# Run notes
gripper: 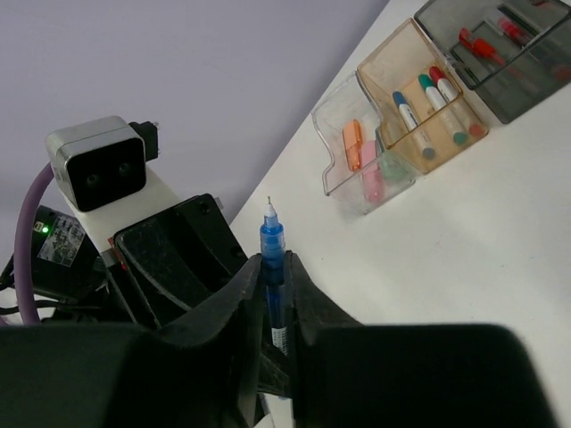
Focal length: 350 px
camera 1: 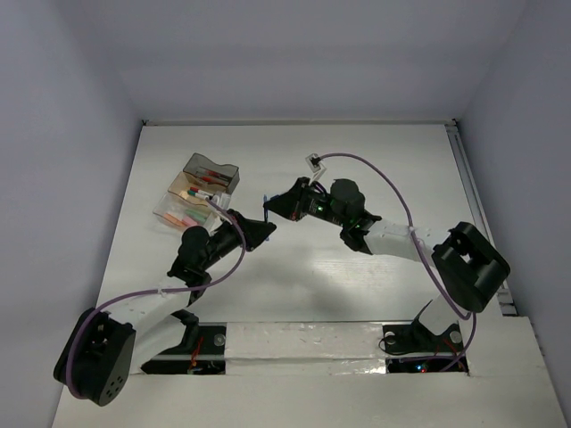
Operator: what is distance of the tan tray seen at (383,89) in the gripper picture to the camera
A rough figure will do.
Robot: approximately 18 inches
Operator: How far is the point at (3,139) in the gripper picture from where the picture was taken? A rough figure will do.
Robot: approximately 20 inches
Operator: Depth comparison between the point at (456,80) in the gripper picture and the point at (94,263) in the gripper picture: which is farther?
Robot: the point at (456,80) in the gripper picture
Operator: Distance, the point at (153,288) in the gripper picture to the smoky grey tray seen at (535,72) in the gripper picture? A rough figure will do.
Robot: approximately 13 inches
